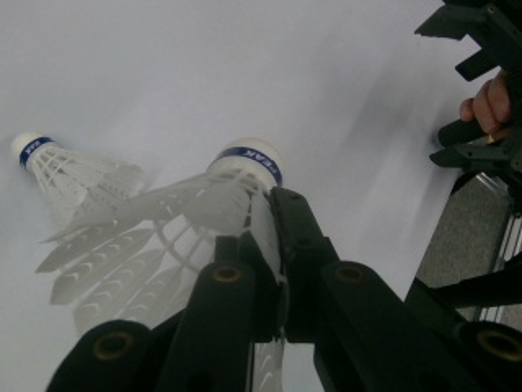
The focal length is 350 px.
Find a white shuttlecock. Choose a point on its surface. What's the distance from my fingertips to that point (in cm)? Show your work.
Where the fingertips would meet: pixel (266, 216), depth: about 11.2 cm
White shuttlecock: pixel (87, 183), depth: about 19.2 cm
Ahead = object depth - fingertip depth = 19.2 - 11.2 = 8.0 cm
Right of the fingertips: about -9.0 cm
Down from the fingertips: about -1.3 cm
Straight-line distance = sqrt(ahead^2 + right^2 + down^2) = sqrt(8.0^2 + (-9.0)^2 + (-1.3)^2) = 12.1 cm
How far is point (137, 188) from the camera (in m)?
0.247
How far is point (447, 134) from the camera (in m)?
0.333
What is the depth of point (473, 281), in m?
0.535
